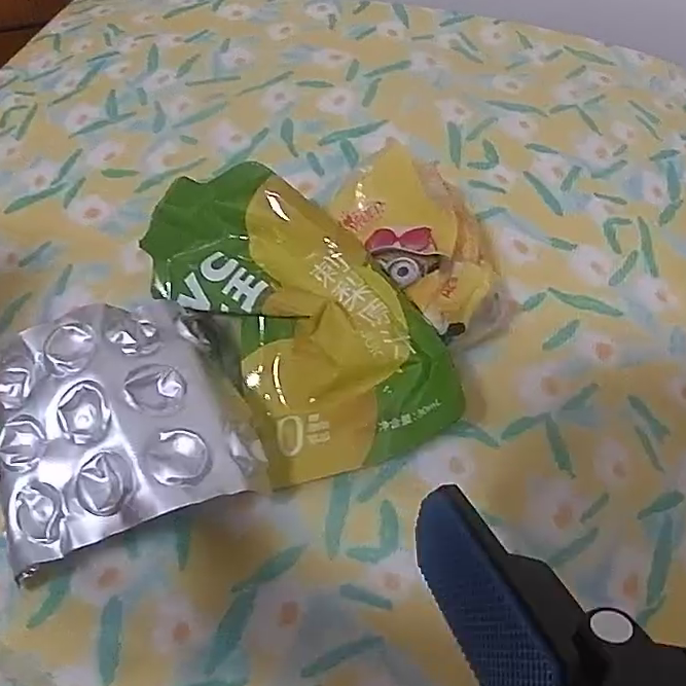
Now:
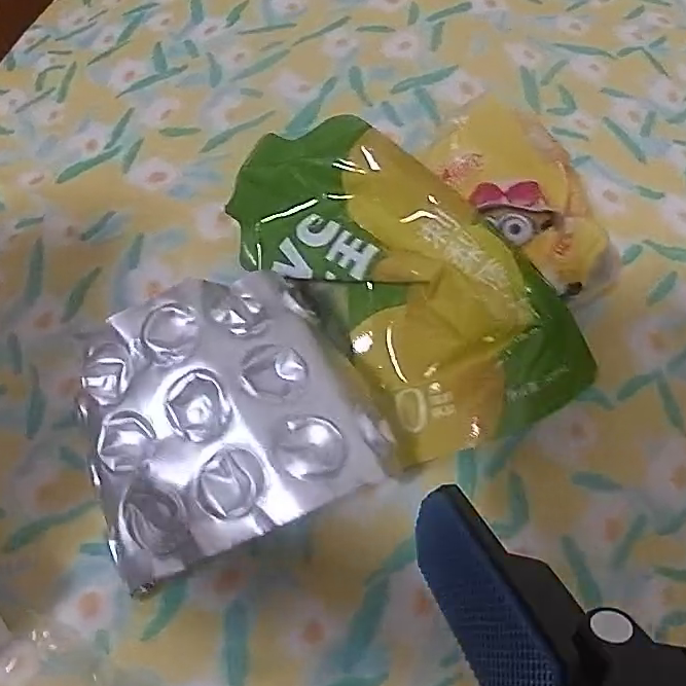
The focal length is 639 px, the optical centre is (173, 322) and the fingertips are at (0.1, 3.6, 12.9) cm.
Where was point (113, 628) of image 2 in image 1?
[3, 614]
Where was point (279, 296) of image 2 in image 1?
[174, 323]
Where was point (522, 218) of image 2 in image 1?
[411, 261]
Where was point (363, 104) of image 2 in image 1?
[290, 154]
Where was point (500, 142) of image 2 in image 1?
[400, 191]
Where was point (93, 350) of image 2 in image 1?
[5, 360]
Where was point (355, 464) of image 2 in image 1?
[217, 475]
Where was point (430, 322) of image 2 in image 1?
[312, 354]
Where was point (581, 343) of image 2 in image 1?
[457, 380]
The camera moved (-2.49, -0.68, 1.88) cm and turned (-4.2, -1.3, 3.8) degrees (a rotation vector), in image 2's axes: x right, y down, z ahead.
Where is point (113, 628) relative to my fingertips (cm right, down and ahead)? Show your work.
In image 1: (3, 614)
Lens distortion: too large to triangulate
Depth by eye ≈ 16.1 cm
Right of the camera ≈ -1.6 cm
Down from the camera ≈ 8.4 cm
From the fingertips = (right, down, depth) − fingertips = (-1.6, 8.4, 16.1) − (0.1, 3.6, 12.9) = (-1.7, 4.8, 3.2) cm
Between the fingers? no
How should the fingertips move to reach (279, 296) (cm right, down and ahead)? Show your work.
In image 1: (174, 323)
Lens distortion: small
With the camera's turn undone = (174, 323) rotated by (4.2, 1.3, -3.8) degrees = (187, 276)
Shift in x = 187 − 279 = -92 px
Pixels from centre = 187 − 173 = 14 px
Depth = (focal length × move right − pixels from centre × move ahead) ÷ shift = (639 × (-2.49) − 14 × 1.88) ÷ (-92) = (-1591.11 − 26.32) ÷ (-92) = -1617.43 ÷ (-92) = 17.6 cm
Right of the camera = (x − centre x) × depth ÷ focal length = (279 − 173) × 17.6 ÷ 639 = 2.9 cm
Down from the camera = (y − centre y) × depth ÷ focal length = (296 − 322) × 17.6 ÷ 639 = -0.7 cm
From the fingertips = (right, down, depth) − fingertips = (2.9, -0.7, 17.6) − (0.1, 3.6, 12.9) = (2.8, -4.3, 4.7) cm
Between the fingers? no
